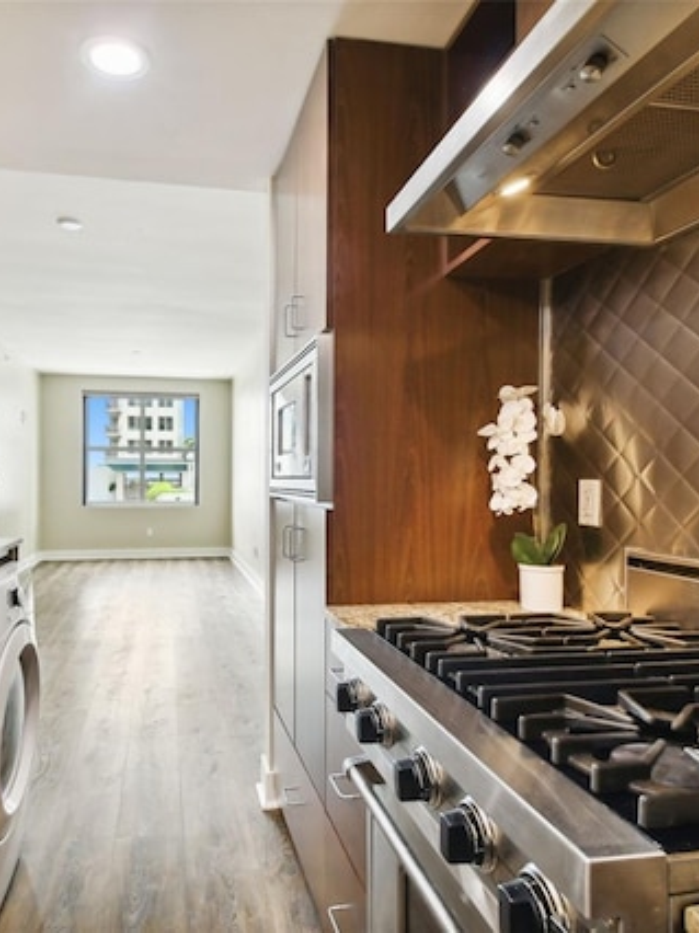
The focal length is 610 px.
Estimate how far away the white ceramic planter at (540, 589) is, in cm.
151.3
